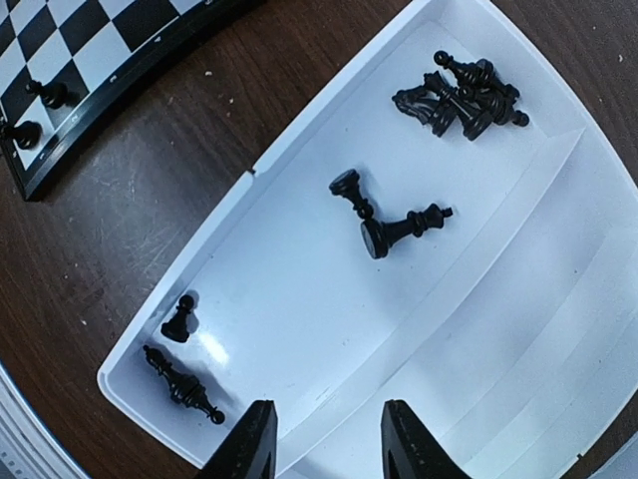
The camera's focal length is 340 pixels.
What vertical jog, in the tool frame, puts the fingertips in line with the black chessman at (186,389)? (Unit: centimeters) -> down by 5.1 cm
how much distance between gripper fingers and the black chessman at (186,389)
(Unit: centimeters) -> approximately 10.3 cm
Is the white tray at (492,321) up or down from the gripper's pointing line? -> down
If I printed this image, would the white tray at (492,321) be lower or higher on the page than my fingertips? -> higher
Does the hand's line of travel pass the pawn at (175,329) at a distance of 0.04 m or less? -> no
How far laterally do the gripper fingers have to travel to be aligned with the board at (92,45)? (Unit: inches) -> left by 5.3 in
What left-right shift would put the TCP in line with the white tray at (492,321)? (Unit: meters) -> right by 0.094 m
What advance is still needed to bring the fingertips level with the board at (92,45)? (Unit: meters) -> approximately 0.108 m
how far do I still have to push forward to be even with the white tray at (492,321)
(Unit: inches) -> approximately 3.0 in
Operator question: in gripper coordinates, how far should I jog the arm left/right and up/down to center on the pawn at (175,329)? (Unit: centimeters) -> left by 7.8 cm; down by 2.0 cm
